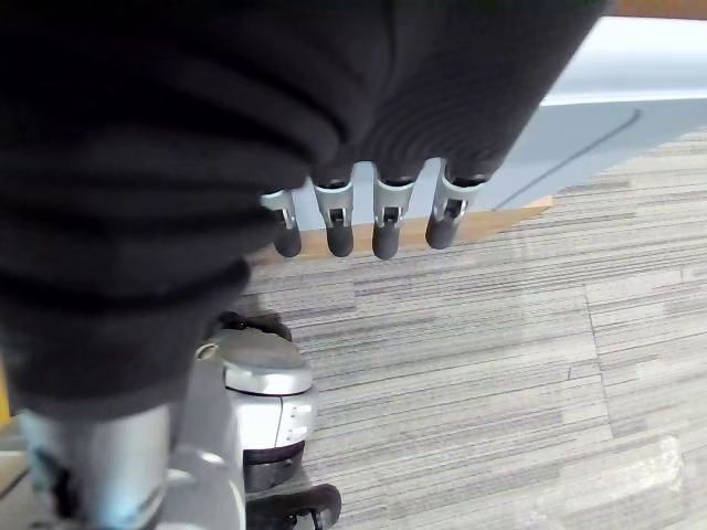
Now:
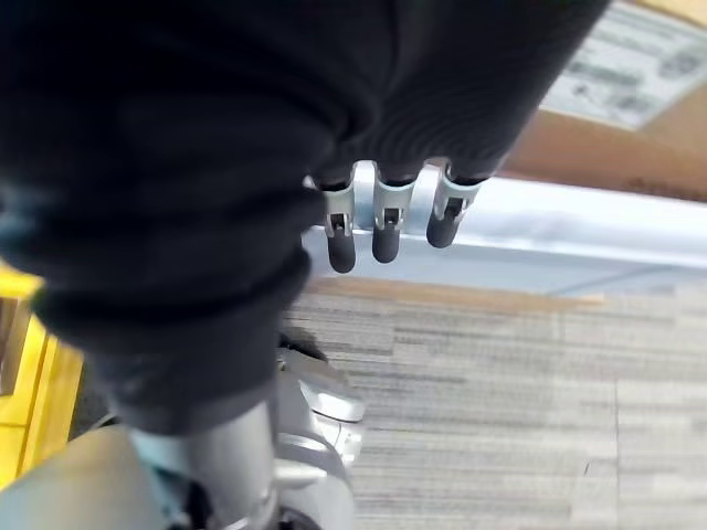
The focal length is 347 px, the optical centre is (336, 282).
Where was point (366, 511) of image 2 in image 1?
[361, 464]
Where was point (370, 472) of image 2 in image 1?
[358, 426]
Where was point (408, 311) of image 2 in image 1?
[364, 262]
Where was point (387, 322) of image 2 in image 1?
[344, 279]
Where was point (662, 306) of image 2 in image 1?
[619, 199]
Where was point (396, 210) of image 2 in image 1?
on the gripper
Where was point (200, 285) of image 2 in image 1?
on the gripper
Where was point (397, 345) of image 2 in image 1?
[359, 298]
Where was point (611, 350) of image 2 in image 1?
[574, 255]
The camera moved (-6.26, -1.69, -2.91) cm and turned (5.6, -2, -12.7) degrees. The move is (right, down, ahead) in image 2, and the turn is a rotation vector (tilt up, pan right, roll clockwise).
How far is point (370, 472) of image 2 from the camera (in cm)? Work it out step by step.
Same point in image 1: (358, 426)
Lens distortion: small
Without the rotation = (358, 426) rotated by (-5.6, 2, 12.7) degrees = (334, 470)
Parallax in x = 334 − 370 = -36 px
Pixels from centre = 334 − 336 = -2 px
Depth = (focal length × move right − pixels from centre × move ahead) / parallax = (347 × (-6.26) − (-2) × (-2.91)) / (-36) = (-2172.22 − 5.82) / (-36) = -2178.04 / (-36) = 60.5 cm
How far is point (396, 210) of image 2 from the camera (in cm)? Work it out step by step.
Same point in image 1: it moves with the camera, so can't triangulate
Depth by eye ≈ 15.6 cm
